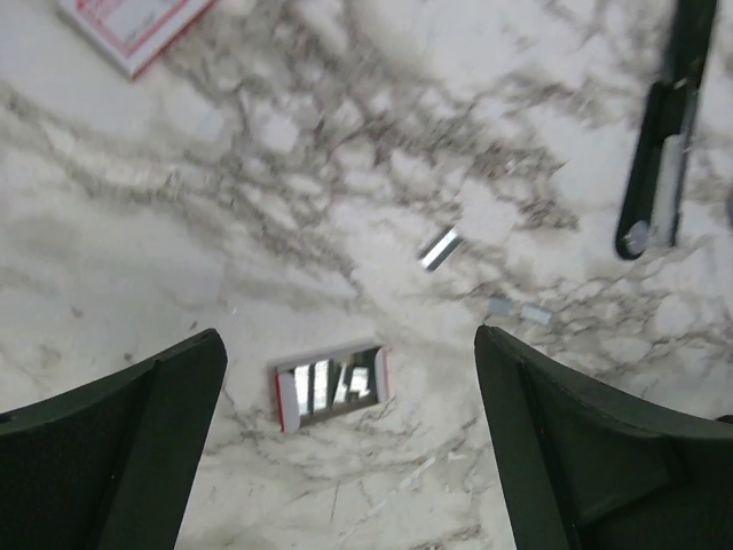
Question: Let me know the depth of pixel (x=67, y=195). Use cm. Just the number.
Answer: 21.3

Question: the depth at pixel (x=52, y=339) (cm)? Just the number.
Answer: 21.9

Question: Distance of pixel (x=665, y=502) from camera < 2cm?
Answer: No.

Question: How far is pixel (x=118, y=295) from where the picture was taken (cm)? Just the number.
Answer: 22.9

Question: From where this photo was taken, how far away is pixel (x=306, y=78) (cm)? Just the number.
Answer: 25.4

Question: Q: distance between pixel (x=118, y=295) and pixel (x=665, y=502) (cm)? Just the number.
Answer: 24.1

